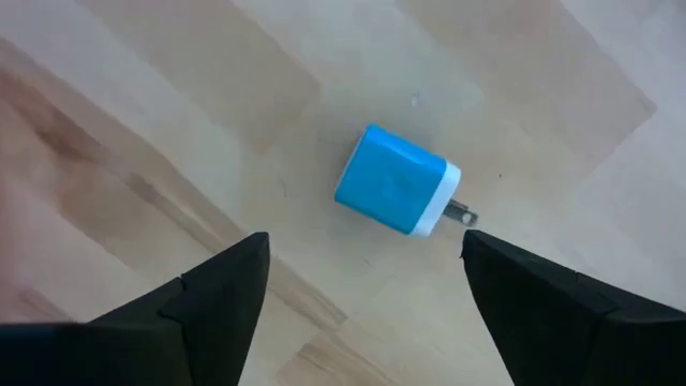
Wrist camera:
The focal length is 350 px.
The camera's distance to the blue charger cube at (399,182) comes out to 13.3 cm.
Side to side, the width of the blue charger cube at (399,182) is about 4.2 cm.
